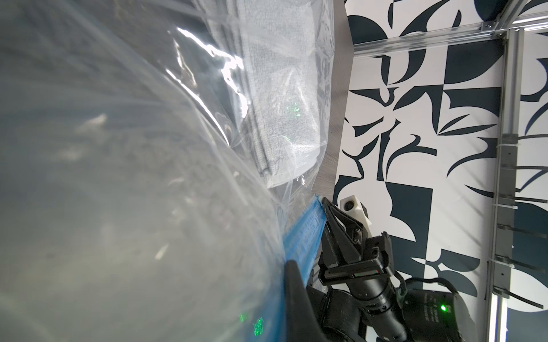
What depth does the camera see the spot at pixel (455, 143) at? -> The spot at pixel (455, 143) sits about 0.596 m away.
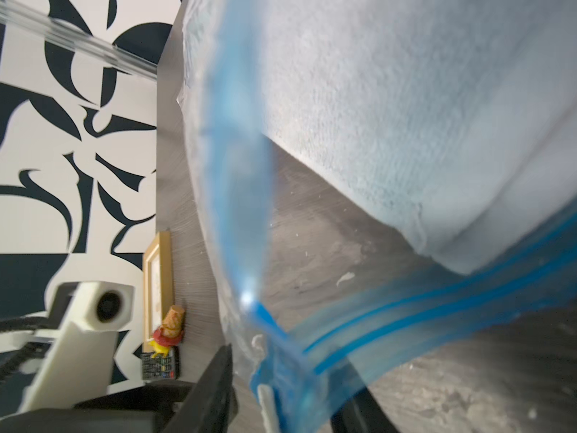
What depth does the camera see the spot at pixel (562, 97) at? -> The spot at pixel (562, 97) sits about 0.088 m away.
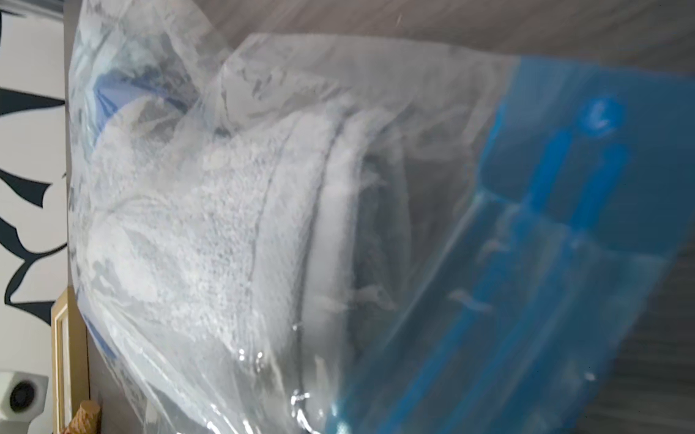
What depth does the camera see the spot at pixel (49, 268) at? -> The spot at pixel (49, 268) sits about 0.620 m away.
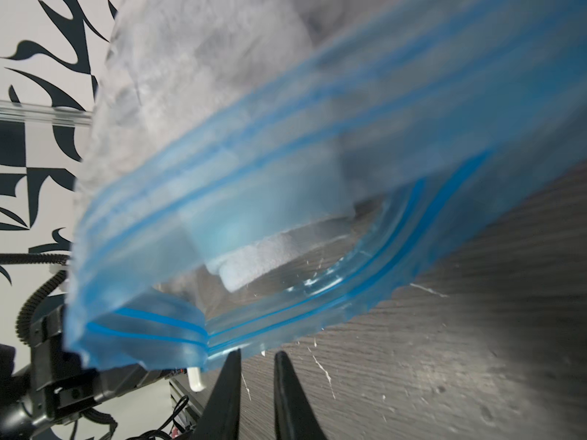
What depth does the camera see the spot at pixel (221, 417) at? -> The spot at pixel (221, 417) sits about 0.066 m away.
